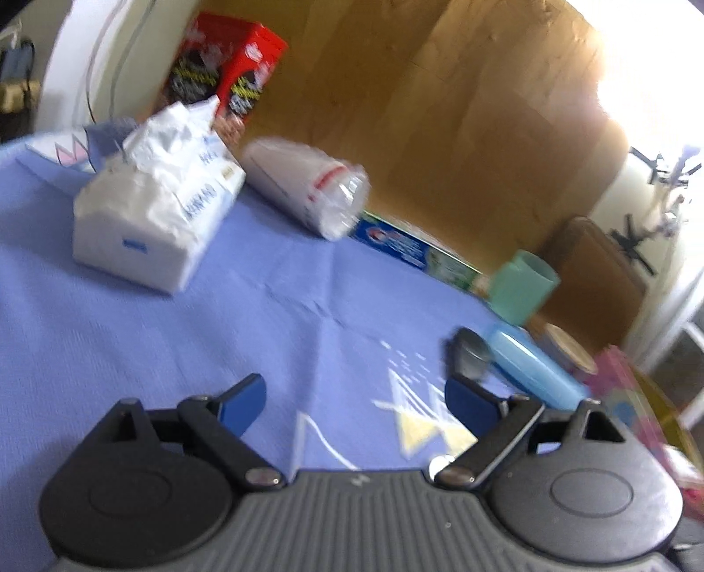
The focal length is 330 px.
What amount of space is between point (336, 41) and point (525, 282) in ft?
1.485

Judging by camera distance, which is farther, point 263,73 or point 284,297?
point 263,73

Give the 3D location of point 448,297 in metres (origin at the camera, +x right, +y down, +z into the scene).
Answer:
(0.114, -0.006, 0.419)

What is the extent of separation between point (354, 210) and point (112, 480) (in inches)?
14.60

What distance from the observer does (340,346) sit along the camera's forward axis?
0.742 ft

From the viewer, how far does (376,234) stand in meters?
0.429

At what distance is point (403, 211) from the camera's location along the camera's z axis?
1.663ft

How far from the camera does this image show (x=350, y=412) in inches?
7.14

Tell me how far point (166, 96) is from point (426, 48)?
0.353m

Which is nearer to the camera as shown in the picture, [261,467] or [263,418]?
[261,467]

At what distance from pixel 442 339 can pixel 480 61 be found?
1.344ft

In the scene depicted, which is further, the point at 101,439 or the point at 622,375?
the point at 622,375

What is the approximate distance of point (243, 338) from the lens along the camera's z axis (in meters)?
0.185

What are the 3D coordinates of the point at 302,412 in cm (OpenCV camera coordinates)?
(-3.0, 5.8, 16.5)

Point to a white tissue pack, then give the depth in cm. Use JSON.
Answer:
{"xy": [150, 220], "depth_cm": 14.9}

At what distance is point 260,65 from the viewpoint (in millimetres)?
266

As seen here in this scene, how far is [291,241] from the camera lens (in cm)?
31.6

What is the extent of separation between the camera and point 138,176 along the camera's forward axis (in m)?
0.142
